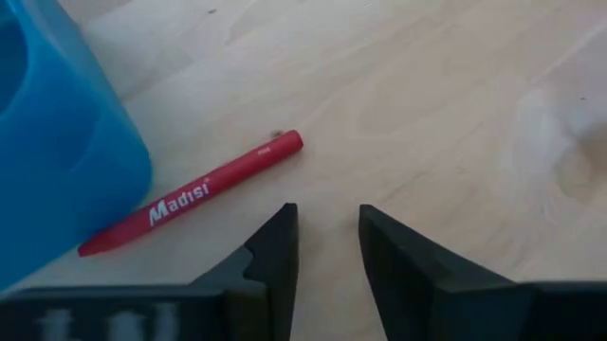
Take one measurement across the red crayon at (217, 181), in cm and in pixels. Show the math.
Real size ≈ 9.2 cm
Edge pixels: (79, 255), (301, 137)
Apparent size = √((301 − 79)² + (255 − 137)²) = 251 px
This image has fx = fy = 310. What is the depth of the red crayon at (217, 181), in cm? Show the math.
Distance = focal length × real size / apparent size = 310 × 9.2 / 251 = 11.4 cm
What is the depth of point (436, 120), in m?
0.137
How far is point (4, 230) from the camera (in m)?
0.083
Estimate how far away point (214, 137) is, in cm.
13.0
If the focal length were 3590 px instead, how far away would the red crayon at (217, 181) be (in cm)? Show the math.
Distance = focal length × real size / apparent size = 3590 × 9.2 / 251 = 131.6 cm
